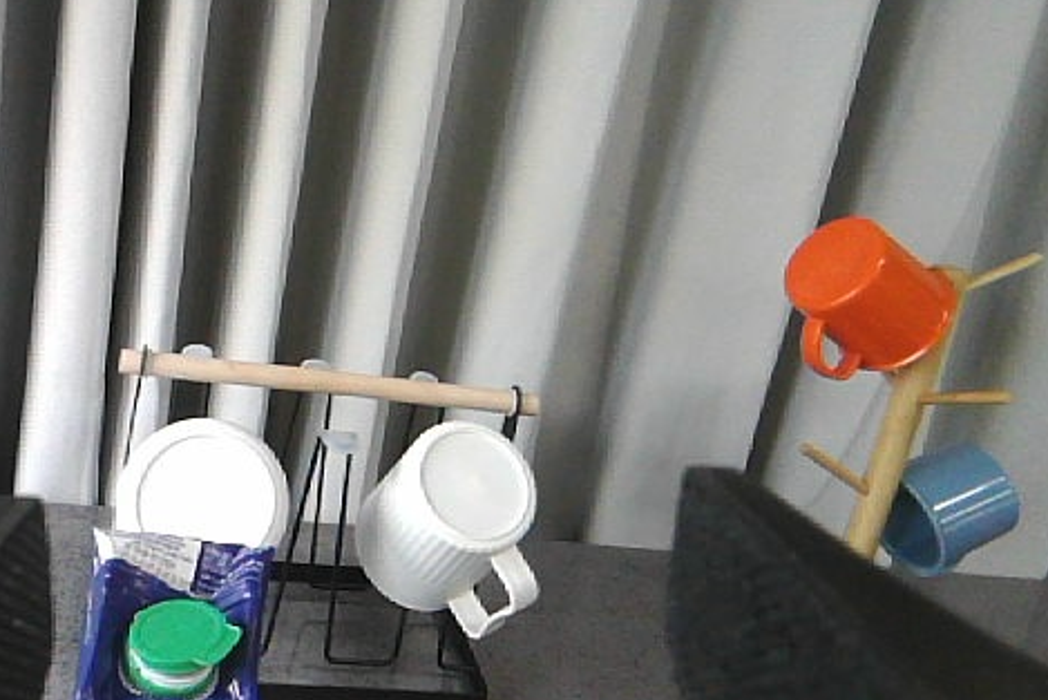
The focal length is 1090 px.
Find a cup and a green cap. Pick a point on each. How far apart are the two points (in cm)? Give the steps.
Cup: pixel (445, 517), depth ≈ 58.7 cm
Green cap: pixel (177, 638), depth ≈ 34.8 cm
Gap in the image plane ≈ 9.9 cm
Depth gap = 58.7 − 34.8 = 23.9 cm
Distance = √(gap in the image plane² + depth gap²) = √(9.9² + 23.9²) = 25.9 cm
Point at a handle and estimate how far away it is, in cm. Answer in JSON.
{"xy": [477, 622], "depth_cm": 63.7}
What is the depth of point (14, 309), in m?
0.773
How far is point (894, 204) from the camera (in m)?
0.864
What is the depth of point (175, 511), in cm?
55.1
